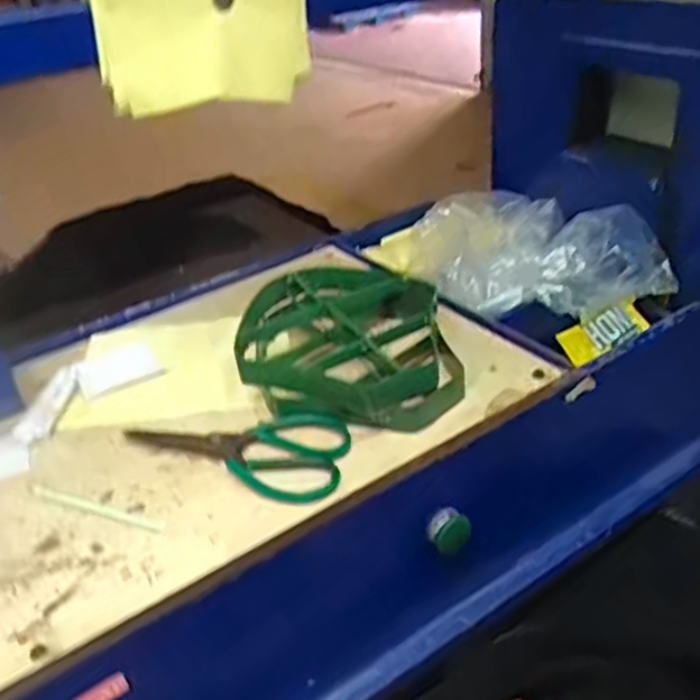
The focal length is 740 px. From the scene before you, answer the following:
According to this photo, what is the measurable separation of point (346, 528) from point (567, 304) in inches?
14.46

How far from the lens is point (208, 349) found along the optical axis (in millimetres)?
812

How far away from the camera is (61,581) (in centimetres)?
56.0

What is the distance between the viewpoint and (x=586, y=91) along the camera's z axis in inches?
40.62

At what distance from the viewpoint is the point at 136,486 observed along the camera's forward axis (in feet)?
2.110

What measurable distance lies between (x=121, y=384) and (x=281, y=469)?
0.228 meters

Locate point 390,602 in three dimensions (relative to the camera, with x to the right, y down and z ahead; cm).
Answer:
(3.7, 22.9, 67.2)

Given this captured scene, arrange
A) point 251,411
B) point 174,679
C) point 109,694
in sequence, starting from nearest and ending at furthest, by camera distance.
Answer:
point 109,694 → point 174,679 → point 251,411

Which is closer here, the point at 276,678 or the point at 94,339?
the point at 276,678

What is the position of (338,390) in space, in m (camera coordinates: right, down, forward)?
(-0.010, 0.036, 0.656)

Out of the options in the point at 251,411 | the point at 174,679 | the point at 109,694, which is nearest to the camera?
the point at 109,694

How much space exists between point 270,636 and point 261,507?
13.2 centimetres

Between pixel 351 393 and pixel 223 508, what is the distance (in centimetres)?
14.7

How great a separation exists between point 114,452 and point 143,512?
9.2 centimetres

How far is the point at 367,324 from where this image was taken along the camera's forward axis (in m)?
0.835

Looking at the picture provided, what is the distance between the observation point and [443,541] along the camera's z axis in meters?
0.644

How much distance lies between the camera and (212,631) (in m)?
0.640

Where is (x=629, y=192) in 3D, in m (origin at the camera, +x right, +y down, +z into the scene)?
(0.358, -0.202, 0.950)

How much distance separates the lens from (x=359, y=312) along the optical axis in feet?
2.726

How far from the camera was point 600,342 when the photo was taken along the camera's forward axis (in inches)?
36.29

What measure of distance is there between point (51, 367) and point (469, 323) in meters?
0.462

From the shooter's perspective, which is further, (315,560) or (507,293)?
(507,293)

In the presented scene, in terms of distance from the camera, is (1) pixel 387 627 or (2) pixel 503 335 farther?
(2) pixel 503 335
